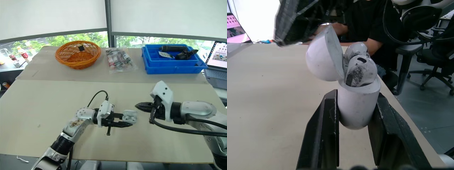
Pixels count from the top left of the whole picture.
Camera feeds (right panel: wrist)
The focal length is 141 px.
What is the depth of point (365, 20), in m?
0.86
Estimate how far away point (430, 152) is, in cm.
16.4
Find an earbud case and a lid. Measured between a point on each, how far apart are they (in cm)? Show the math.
Earbud case: pixel (356, 106), depth ≈ 6.4 cm
Lid: pixel (323, 58), depth ≈ 5.7 cm
Offset in the image plane ≈ 2.5 cm
Depth offset = 6.4 - 5.7 = 0.7 cm
Straight-line distance = √(offset in the image plane² + depth offset²) = √(2.5² + 0.7²) = 2.6 cm
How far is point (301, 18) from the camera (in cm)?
7.5
